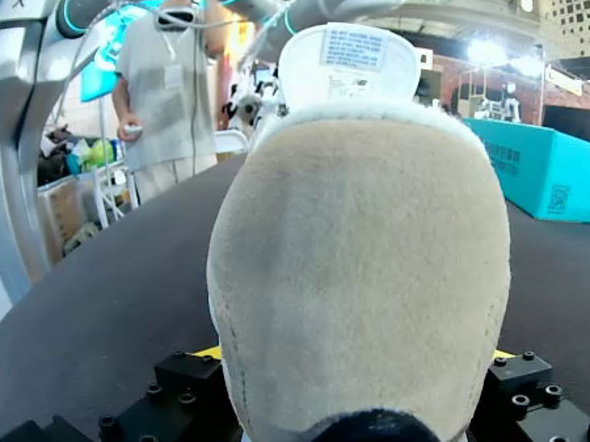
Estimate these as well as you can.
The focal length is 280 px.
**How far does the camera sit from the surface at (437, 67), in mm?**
5237 mm.

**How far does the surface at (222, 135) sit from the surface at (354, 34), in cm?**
189.5 cm.

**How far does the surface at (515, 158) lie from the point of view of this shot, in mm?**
346 mm.

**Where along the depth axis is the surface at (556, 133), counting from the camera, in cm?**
24.0 cm.

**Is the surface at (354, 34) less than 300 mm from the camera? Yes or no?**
Yes.

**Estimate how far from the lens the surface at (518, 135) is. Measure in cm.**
33.4 cm.

